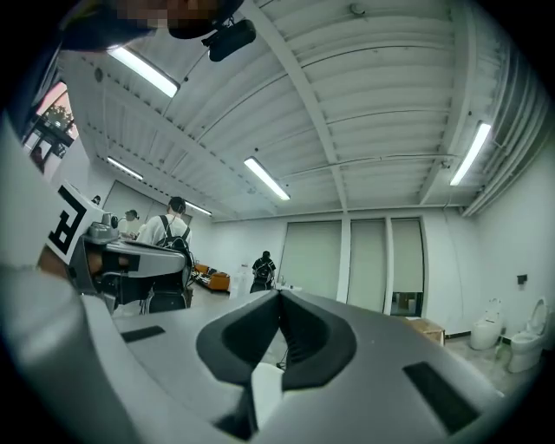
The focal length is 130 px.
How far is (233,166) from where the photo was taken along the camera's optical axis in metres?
2.56

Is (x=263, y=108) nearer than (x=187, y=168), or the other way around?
(x=263, y=108)

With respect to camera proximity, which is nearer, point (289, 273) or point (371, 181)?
point (371, 181)

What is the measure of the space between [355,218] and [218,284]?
16.094 feet

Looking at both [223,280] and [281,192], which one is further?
[223,280]

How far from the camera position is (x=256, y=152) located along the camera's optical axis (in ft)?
7.03

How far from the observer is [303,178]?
262.8 cm

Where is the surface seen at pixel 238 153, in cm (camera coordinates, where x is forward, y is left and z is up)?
(220.1, 74.2, 128.2)

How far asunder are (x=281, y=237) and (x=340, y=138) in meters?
3.09

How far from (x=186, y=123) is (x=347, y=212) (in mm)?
3968

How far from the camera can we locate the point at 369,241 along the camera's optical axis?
9.185 feet

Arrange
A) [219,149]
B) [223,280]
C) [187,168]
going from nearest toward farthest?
[219,149]
[187,168]
[223,280]

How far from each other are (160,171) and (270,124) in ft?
11.59

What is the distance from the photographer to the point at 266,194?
3.54 m

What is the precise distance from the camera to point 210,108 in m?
1.37

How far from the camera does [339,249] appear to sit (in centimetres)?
314.0

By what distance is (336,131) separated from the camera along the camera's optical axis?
1.52 metres

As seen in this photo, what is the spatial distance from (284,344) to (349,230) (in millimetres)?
2858

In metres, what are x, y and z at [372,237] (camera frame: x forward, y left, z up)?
(2.803, -2.273, -0.358)

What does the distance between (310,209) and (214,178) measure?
2.72 m

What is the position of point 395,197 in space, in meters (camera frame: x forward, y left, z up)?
(2.472, -2.755, 0.597)

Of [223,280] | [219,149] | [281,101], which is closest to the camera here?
[281,101]

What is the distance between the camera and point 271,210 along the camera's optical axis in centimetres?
397.0
